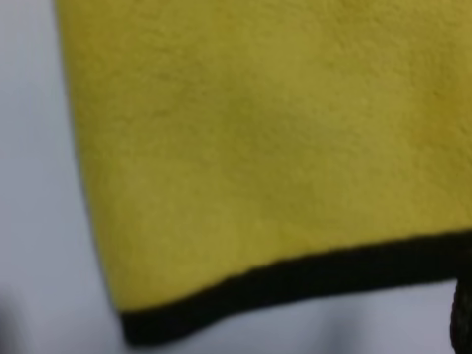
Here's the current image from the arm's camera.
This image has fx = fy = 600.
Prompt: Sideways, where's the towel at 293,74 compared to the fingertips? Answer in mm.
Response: Estimate: 20 mm to the right.

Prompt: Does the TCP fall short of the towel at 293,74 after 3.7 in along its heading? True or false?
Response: False

